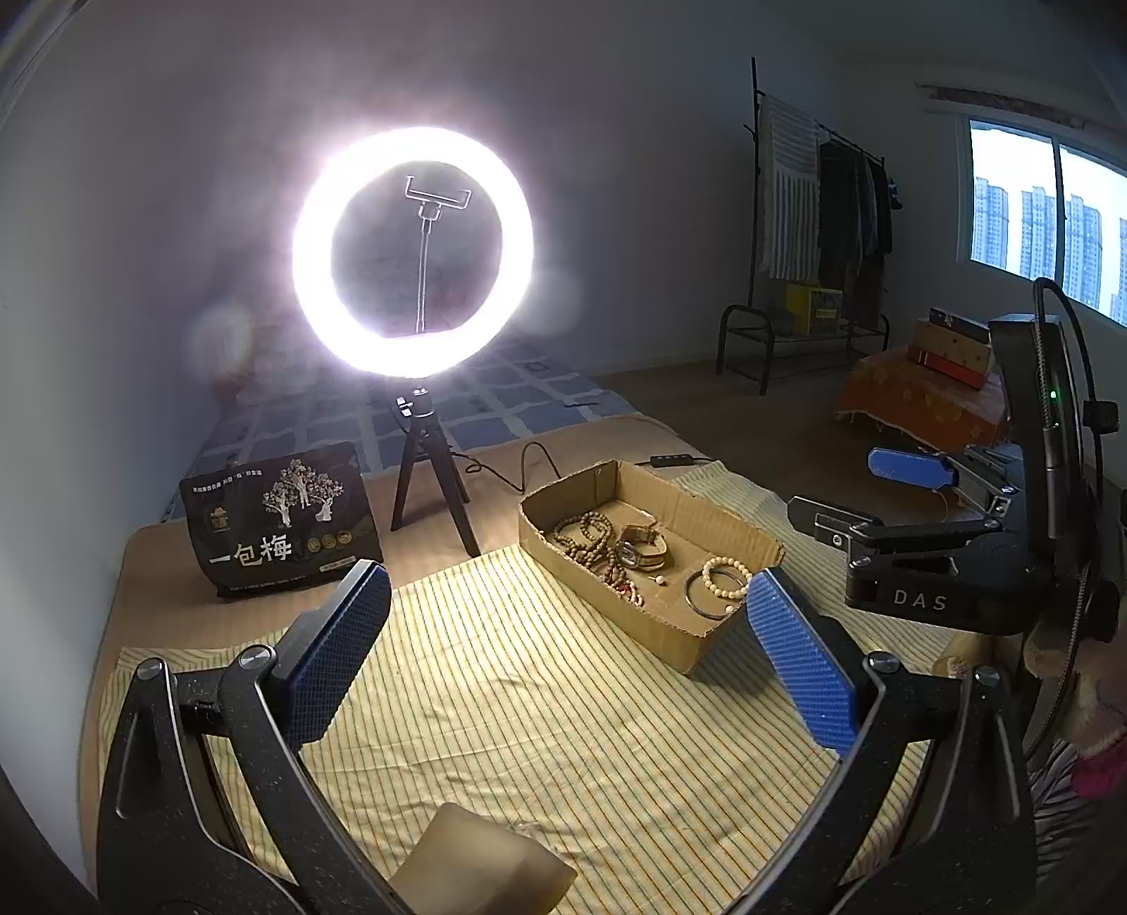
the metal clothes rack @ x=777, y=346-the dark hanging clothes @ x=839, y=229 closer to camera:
the dark hanging clothes
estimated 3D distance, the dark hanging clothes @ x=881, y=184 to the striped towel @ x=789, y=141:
75.1 centimetres
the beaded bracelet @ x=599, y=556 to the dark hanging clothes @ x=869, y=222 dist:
239.1 centimetres
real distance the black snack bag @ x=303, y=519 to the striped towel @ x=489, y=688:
27.8 centimetres
